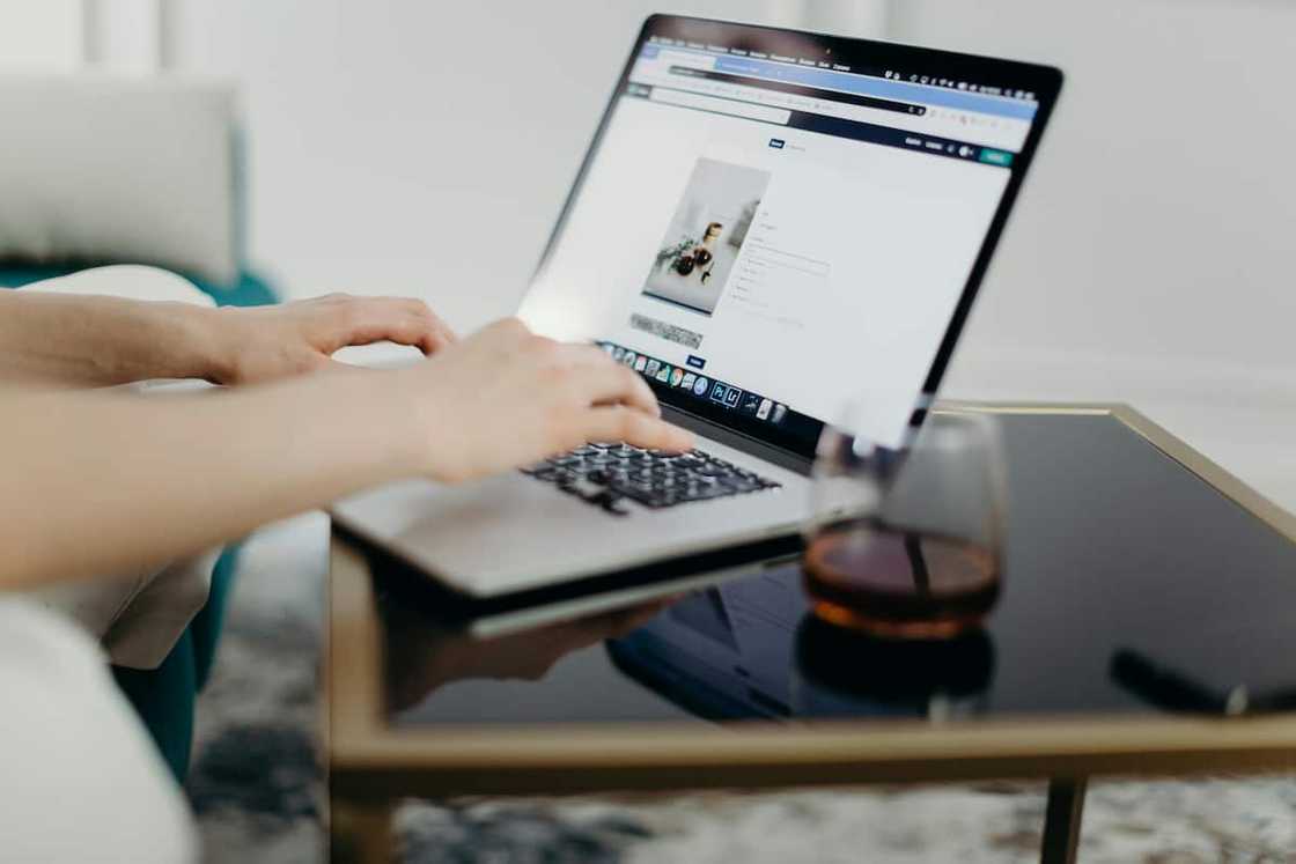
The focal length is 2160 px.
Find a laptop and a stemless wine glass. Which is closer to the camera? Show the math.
Laptop: at (742, 295), depth: about 124.0 cm
Stemless wine glass: at (908, 530), depth: about 94.8 cm
Compare the depths: 94.8 < 124.0
Closer: stemless wine glass
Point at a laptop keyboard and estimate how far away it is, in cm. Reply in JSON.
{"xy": [645, 475], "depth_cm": 111.1}
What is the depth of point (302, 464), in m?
0.909
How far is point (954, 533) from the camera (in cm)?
94.7
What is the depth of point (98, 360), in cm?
117.6
